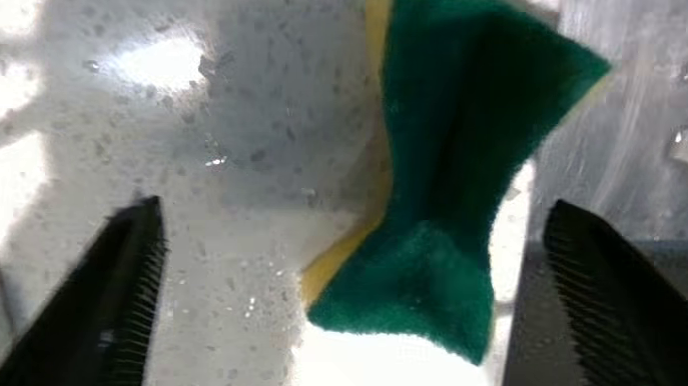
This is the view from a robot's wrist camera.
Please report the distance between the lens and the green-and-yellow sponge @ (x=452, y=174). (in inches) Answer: 6.8
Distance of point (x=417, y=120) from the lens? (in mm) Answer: 171
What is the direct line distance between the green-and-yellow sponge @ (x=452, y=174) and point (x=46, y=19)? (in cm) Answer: 11.0
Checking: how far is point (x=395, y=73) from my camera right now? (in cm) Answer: 16.7
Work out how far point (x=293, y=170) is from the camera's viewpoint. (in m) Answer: 0.181
